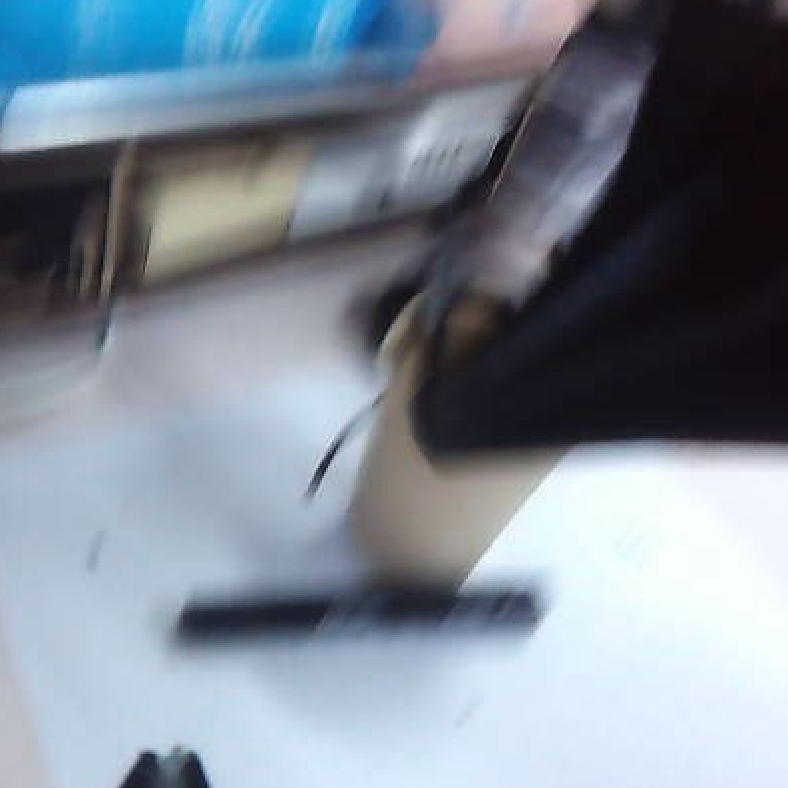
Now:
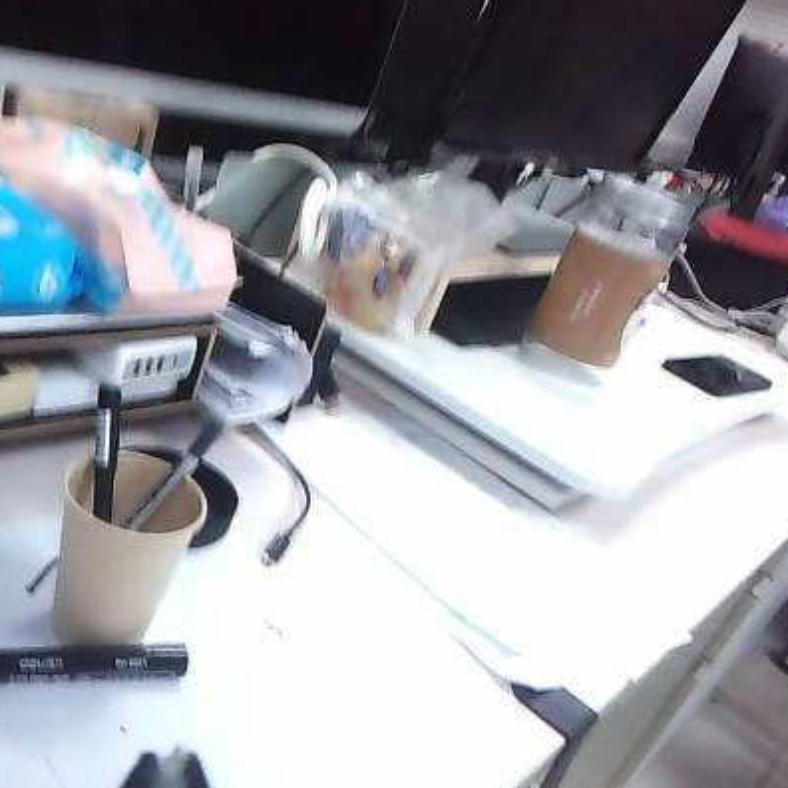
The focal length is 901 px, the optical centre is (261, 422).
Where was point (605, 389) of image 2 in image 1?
out of view
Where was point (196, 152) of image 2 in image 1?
out of view
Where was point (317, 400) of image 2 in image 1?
hidden
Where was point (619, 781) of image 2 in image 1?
out of view
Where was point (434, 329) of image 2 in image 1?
hidden
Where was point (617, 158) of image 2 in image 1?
out of view
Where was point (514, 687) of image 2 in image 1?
out of view
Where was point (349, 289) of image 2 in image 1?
hidden
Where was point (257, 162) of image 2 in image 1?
out of view
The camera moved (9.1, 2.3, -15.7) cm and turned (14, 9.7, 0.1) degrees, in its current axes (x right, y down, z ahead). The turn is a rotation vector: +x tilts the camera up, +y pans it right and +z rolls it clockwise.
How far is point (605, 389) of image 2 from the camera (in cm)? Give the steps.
Same point in image 1: out of view, so can't triangulate
Estimated depth ≈ 97.3 cm
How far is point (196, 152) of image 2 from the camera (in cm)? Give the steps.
Same point in image 1: out of view, so can't triangulate
Estimated depth ≈ 91.4 cm
